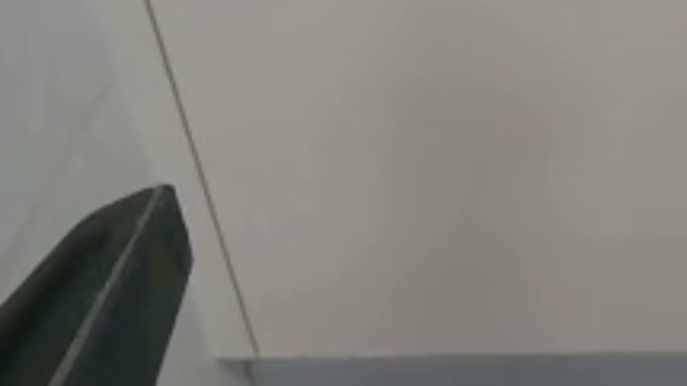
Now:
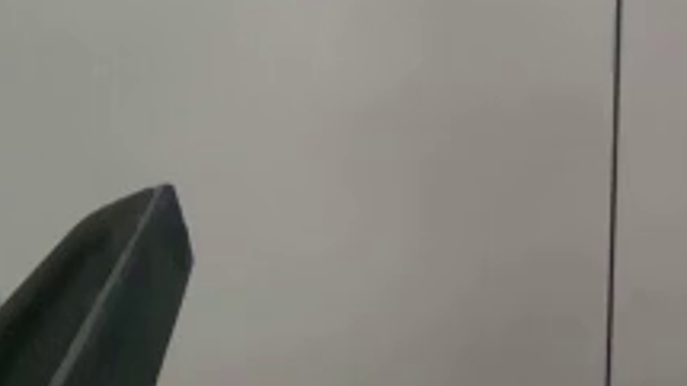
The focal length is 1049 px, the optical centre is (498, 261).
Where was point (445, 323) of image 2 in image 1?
[613, 210]
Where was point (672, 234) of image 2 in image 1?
out of view
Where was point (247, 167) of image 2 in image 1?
[456, 62]
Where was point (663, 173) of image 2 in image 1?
out of view
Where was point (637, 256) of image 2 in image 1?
out of view
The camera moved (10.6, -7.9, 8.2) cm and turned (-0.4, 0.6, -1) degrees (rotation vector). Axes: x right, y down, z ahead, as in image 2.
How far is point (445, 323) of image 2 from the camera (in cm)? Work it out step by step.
Match in image 1: (613, 210)
Lens distortion: small
Without the rotation = (613, 210) rotated by (0.4, -0.6, 1) degrees = (603, 205)
Disparity in x = 603 - 445 = 158 px
Pixels from centre = 603 - 498 = 105 px
Depth = (focal length · move right - pixels from centre · move ahead) / disparity = (1049 · 10.6 - 105 · 8.2) / 158 = (11119.4 - 861) / 158 = 10258.4 / 158 = 64.9 cm
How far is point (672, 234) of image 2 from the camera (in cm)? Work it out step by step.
Match in image 1: out of view, so can't triangulate
Depth ≈ 59.8 cm
